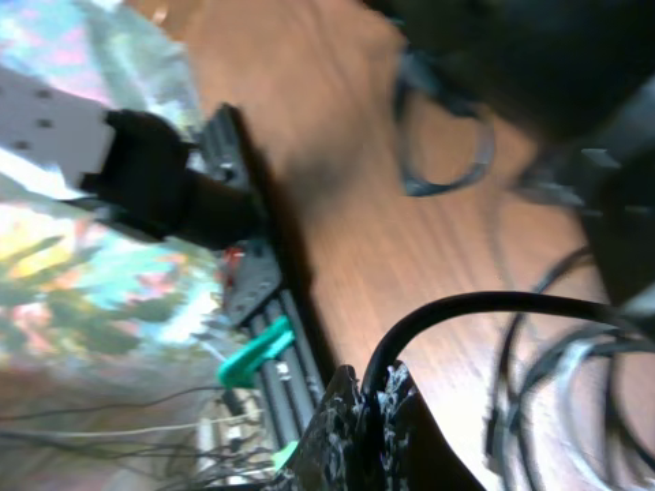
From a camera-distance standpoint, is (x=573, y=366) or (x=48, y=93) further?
(x=48, y=93)

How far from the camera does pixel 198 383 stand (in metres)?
1.65

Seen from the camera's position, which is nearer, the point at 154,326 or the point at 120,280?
the point at 120,280

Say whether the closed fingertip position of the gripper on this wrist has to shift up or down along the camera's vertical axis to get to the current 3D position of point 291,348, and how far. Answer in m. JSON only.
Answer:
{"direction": "down", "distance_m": 0.043}

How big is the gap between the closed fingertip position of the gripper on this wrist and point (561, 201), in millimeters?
58

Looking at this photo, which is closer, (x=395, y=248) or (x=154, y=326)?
(x=395, y=248)

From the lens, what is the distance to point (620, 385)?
0.20 meters

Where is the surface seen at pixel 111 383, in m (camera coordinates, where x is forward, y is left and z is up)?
(1.488, 0.700, -0.451)

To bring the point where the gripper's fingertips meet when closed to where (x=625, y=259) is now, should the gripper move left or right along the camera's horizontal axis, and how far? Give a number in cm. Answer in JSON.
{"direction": "right", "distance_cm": 3.4}

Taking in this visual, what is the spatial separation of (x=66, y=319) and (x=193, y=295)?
32.9cm

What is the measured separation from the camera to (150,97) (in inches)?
35.88

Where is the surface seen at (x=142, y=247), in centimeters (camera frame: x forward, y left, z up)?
(114.4, 46.1, -0.5)

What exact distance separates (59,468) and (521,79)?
197.1 cm

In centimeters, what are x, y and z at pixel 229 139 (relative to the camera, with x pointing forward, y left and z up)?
(50.4, 10.8, 11.9)

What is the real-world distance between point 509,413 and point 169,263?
110.9 cm

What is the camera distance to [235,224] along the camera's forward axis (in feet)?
1.29

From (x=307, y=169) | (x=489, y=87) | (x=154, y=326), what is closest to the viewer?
(x=489, y=87)

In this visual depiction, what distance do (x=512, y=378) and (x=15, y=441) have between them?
1689 mm

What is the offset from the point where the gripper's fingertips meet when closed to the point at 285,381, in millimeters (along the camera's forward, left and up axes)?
(236, 37, -66)

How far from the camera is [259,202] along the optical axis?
0.41m

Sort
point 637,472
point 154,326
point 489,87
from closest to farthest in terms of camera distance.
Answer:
point 489,87
point 637,472
point 154,326

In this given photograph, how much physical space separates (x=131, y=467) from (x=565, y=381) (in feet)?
5.75

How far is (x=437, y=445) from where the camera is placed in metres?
0.06

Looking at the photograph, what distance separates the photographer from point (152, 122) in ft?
1.10

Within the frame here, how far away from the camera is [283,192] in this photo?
441 millimetres

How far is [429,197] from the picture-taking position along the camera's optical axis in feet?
1.03

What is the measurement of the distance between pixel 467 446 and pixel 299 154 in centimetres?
30.6
